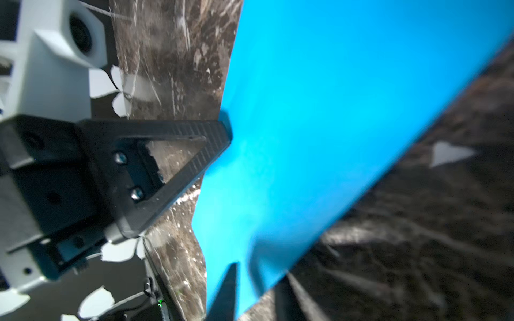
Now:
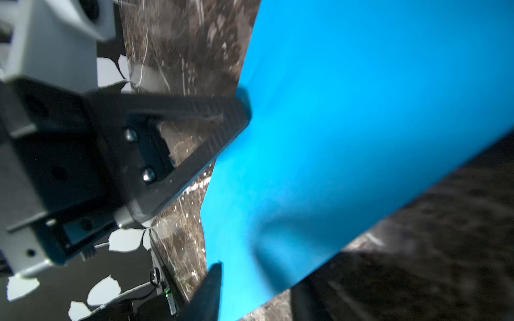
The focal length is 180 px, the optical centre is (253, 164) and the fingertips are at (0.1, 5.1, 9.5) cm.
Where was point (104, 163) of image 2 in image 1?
[95, 185]
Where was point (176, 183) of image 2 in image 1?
[162, 200]
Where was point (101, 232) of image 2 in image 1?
[92, 248]
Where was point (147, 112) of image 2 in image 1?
[135, 137]
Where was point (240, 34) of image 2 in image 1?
[221, 63]
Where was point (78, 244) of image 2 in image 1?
[71, 260]
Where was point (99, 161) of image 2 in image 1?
[91, 183]
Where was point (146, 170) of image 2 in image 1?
[134, 190]
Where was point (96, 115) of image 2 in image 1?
[88, 142]
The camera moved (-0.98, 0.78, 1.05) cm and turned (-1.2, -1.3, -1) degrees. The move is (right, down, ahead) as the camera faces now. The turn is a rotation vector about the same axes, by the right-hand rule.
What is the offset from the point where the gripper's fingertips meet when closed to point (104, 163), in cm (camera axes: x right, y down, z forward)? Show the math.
Same point in image 1: (95, 185)
Lens distortion: small
With the camera's turn undone = (95, 185) rotated by (1.2, 1.3, 1) degrees = (102, 178)
Shift in y = 178 − 163 = 15 px
Pixels from centre = 178 − 164 = 14 px
Depth = (focal length × move down − pixels from centre × move ahead) ÷ shift = (180 × 0.78 − 14 × 1.05) ÷ 15 = (140.4 − 14.7) ÷ 15 = 125.7 ÷ 15 = 8.4 cm
Right of the camera = (x − centre x) × depth ÷ focal length = (104 − 253) × 8.4 ÷ 180 = -7.0 cm
Down from the camera = (y − centre y) × depth ÷ focal length = (163 − 164) × 8.4 ÷ 180 = 0.0 cm
From the fingertips = (right, down, depth) − fingertips = (-7.0, 0.0, 8.4) − (0.1, 5.1, 9.5) = (-7.1, -5.1, -1.1) cm
If I closed now, would that point be between the fingertips? no
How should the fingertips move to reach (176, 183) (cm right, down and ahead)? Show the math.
Same point in image 1: (162, 200)
Lens distortion: small, but non-square pixels can throw off triangulation
Depth by eye ≈ 9.7 cm
Right of the camera = (x − centre x) × depth ÷ focal length = (176 − 253) × 9.7 ÷ 180 = -4.1 cm
Down from the camera = (y − centre y) × depth ÷ focal length = (183 − 164) × 9.7 ÷ 180 = 1.0 cm
From the fingertips = (right, down, depth) − fingertips = (-4.1, 1.0, 9.7) − (0.1, 5.1, 9.5) = (-4.2, -4.1, 0.2) cm
If I closed now, would that point be between the fingertips? no
